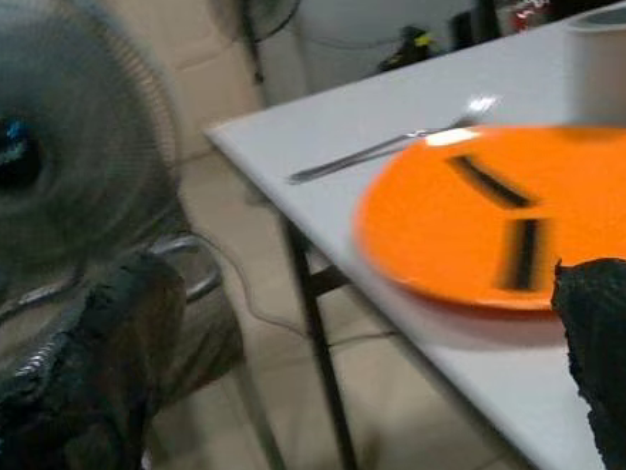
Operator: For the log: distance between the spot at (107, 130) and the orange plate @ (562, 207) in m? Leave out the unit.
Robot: 0.661
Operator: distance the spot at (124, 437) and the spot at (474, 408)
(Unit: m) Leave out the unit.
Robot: 0.195
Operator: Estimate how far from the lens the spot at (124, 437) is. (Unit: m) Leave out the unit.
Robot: 0.075
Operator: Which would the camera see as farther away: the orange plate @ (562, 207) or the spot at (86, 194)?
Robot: spot at (86, 194)
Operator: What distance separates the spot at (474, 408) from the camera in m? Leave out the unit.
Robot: 0.240
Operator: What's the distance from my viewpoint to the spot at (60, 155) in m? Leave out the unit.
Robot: 0.810
